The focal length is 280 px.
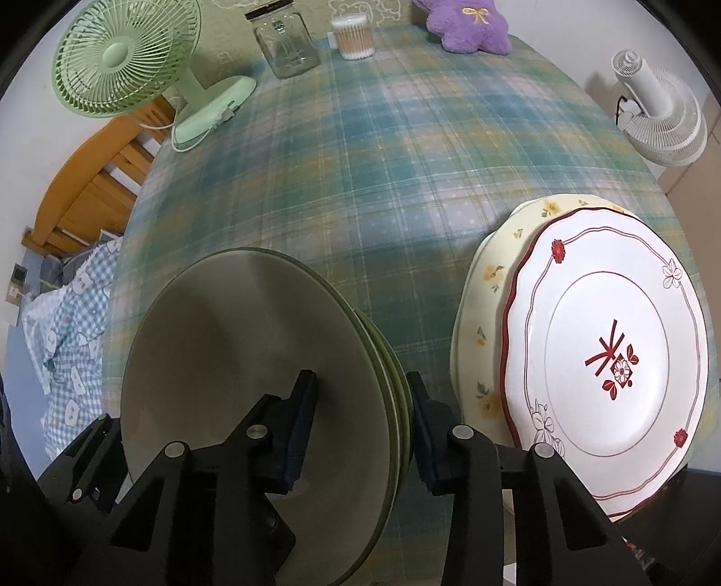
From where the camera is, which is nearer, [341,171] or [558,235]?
[558,235]

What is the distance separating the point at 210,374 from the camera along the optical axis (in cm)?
12.1

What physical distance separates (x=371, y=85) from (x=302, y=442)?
36.0 cm

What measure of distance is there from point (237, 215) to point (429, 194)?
0.171 metres

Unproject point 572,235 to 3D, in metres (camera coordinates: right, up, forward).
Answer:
(0.118, 0.041, 0.117)

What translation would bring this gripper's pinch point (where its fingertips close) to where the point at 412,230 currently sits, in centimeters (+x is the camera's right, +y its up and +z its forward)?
(3.7, 9.2, 6.0)

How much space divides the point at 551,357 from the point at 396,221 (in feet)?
0.452

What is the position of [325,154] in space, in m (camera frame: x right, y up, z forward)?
(-0.032, 0.144, 0.231)

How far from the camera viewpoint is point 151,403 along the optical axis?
100 millimetres

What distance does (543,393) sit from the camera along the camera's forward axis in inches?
4.41

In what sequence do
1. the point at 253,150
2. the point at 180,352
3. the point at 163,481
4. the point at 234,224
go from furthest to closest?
1. the point at 253,150
2. the point at 234,224
3. the point at 180,352
4. the point at 163,481

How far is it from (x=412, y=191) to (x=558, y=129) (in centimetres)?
19.8

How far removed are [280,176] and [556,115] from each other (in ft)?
1.034

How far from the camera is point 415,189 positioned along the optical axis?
0.652ft

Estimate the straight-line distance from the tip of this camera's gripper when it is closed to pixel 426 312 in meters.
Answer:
0.068

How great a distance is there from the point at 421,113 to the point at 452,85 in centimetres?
8.0

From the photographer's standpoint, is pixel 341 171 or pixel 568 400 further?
pixel 341 171

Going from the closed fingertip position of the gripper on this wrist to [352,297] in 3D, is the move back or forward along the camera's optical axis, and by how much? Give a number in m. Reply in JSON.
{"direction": "forward", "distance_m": 0.055}

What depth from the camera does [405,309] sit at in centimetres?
17.5

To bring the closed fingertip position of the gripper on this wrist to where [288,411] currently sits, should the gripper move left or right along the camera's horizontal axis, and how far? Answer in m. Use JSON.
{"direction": "left", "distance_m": 0.024}

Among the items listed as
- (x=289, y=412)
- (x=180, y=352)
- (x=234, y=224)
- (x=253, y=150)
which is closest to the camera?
(x=289, y=412)

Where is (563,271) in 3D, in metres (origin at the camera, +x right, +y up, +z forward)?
(0.111, 0.020, 0.121)

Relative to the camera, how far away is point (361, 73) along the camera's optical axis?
0.891ft

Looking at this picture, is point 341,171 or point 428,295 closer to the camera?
point 428,295

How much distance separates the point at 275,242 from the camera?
211mm

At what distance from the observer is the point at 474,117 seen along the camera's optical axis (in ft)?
0.695

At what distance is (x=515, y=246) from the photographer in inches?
5.05
